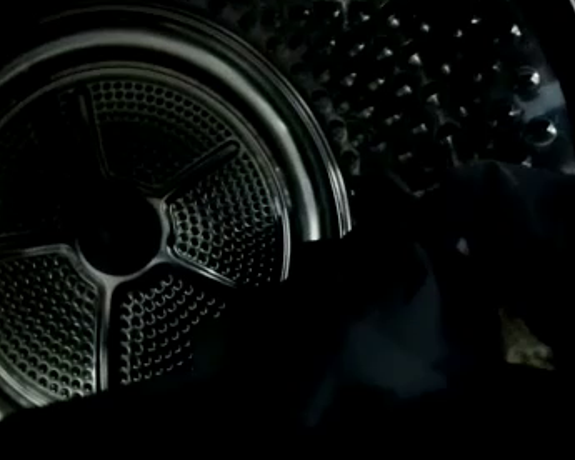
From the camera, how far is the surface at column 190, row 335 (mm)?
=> 285 mm
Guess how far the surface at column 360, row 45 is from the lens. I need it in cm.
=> 24.8 cm
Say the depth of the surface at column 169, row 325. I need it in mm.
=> 279 mm
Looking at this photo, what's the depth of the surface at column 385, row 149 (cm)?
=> 29.4 cm
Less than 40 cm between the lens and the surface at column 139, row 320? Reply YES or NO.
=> YES
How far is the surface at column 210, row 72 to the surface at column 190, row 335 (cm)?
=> 32.8 cm
